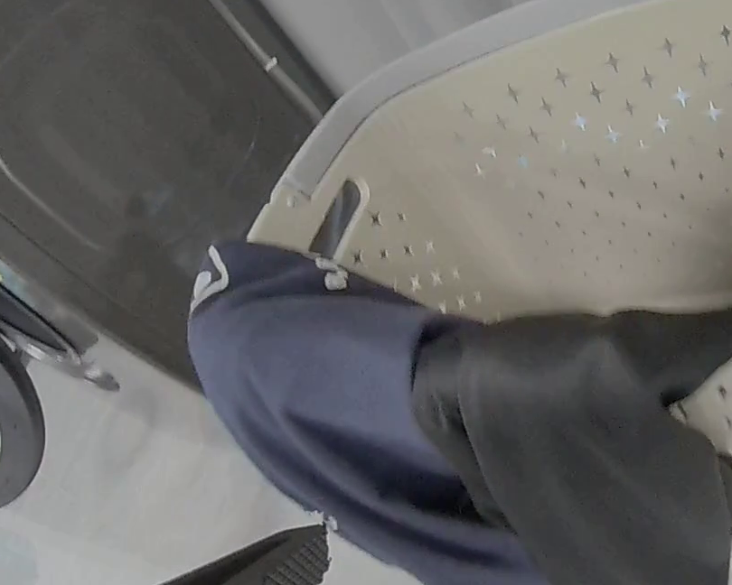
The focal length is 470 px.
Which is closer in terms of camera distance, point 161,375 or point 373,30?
point 161,375

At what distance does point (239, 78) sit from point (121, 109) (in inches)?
6.47

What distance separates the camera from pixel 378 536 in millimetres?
237

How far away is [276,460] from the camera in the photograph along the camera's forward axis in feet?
0.73

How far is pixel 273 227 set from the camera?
0.31 meters

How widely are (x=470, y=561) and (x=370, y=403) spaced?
14.3 cm

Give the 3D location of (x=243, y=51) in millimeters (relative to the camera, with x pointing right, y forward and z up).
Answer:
(-172, 589, 303)

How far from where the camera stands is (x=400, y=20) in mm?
700

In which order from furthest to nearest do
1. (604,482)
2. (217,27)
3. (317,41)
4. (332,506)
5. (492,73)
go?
1. (317,41)
2. (217,27)
3. (492,73)
4. (332,506)
5. (604,482)

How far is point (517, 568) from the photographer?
0.26 metres

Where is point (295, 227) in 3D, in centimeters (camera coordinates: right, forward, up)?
(-4.8, 32.5, 4.3)

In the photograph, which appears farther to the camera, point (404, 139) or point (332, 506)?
point (404, 139)

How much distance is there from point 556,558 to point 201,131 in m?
0.54

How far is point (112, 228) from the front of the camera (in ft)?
1.51

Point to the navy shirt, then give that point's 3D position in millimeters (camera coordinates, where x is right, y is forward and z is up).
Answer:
(318, 398), at (-20, 193, -42)

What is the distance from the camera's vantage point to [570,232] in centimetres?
41.6

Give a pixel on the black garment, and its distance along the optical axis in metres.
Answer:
(588, 452), 0.137 metres

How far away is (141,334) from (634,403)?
462 mm

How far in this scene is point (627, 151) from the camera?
32.2 cm
